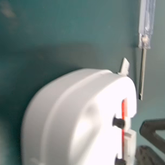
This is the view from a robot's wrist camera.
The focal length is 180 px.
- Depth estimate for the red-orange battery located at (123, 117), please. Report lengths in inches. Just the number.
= 6.1
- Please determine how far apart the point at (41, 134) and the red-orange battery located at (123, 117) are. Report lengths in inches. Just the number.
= 3.0
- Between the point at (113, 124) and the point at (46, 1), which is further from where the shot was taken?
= point at (113, 124)
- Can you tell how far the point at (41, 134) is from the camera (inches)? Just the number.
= 4.0
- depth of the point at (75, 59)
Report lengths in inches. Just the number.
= 5.5
